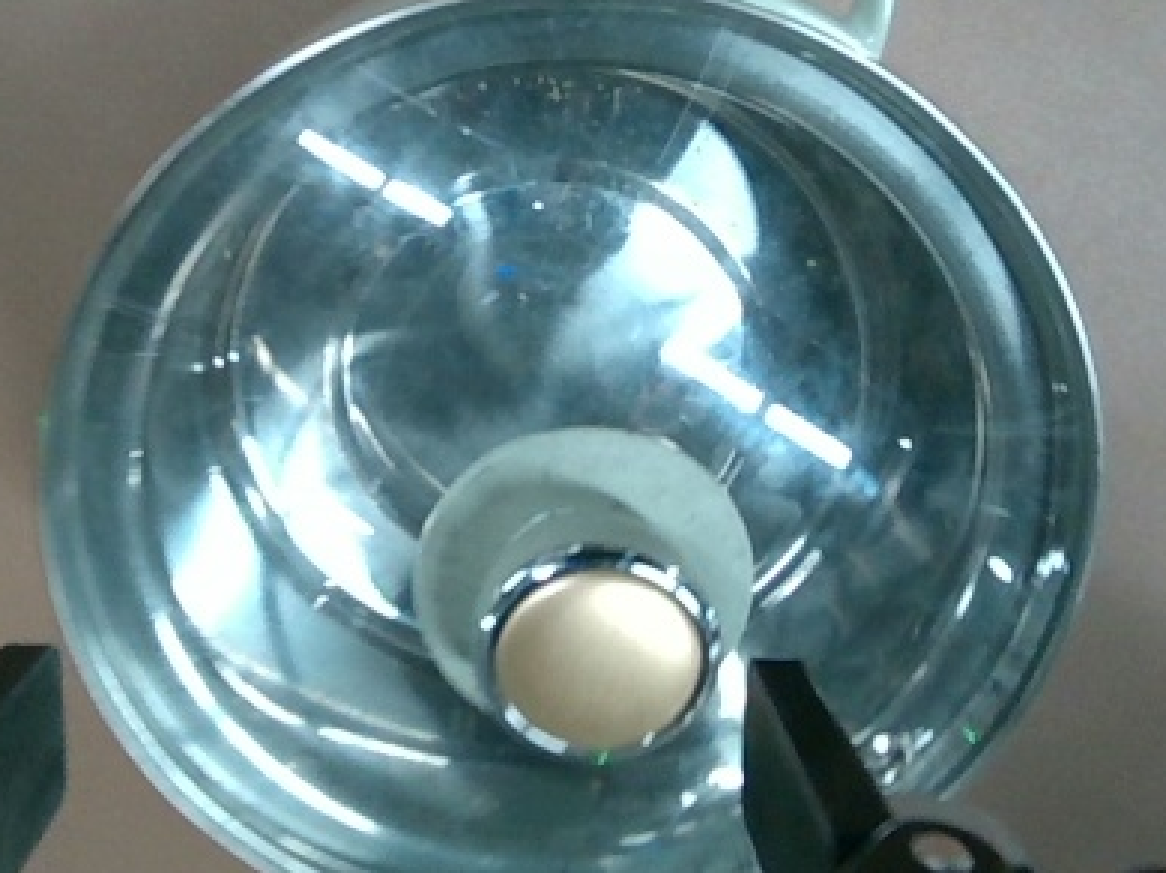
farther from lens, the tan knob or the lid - the lid
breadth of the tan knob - 0.037 m
